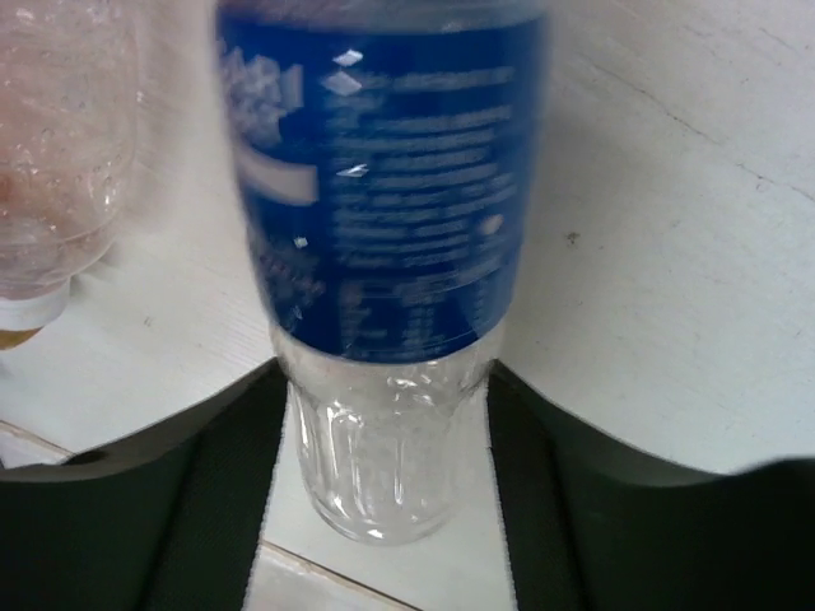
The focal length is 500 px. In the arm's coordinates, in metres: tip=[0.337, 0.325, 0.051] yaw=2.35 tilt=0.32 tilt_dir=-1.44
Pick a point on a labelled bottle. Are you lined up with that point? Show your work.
Labelled bottle: pixel (383, 117)
Spot straight below the gripper: (418, 290)
Offset right in the picture ≈ 0.007 m, after correcting for the viewing angle (in raw pixels, the point is left of the landing spot)
Offset up in the picture ≈ 0.081 m
Picture right, in the arm's axes = (cos(yaw), sin(yaw)) = (cos(2.35), sin(2.35)) = (-0.703, 0.711)
Picture up, in the arm's axes = (-sin(yaw), cos(yaw)) = (-0.711, -0.703)
Move = offset right × picture right + offset up × picture up = 0.007 × (-0.703, 0.711) + 0.081 × (-0.711, -0.703) = (-0.063, -0.052) m
Target = tip + move = (0.337, 0.325) + (-0.063, -0.052) = (0.274, 0.273) m
Distance to move = √((-0.063)² + (-0.052)²) = 0.082 m
Lined up (within 0.02 m)? 0.082 ≥ 0.02, so no
